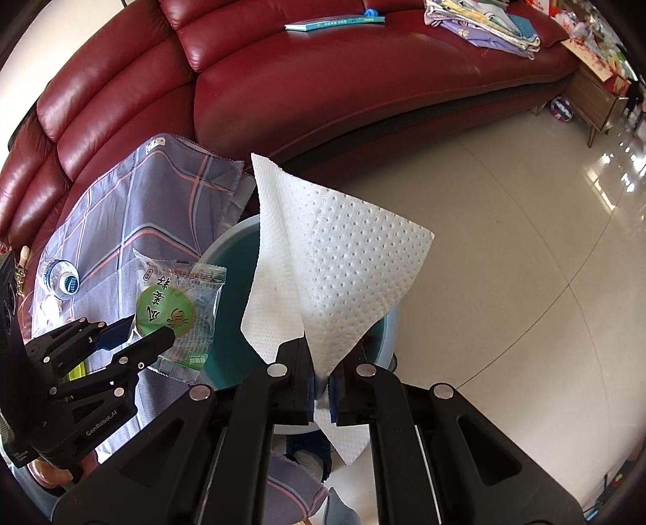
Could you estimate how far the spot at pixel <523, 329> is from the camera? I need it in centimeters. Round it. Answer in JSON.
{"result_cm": 51}
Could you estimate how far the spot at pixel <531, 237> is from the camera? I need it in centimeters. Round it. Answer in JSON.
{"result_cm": 59}
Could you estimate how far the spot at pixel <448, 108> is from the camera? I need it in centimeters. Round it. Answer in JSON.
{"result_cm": 51}
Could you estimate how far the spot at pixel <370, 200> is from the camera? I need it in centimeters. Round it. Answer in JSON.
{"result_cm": 74}
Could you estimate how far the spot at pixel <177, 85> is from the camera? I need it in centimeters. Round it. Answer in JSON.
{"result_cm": 62}
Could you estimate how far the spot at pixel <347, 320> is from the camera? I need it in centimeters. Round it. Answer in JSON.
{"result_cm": 8}
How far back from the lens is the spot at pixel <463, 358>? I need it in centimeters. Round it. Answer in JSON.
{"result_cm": 53}
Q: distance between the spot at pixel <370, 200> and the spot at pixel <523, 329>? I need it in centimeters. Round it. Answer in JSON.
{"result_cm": 62}
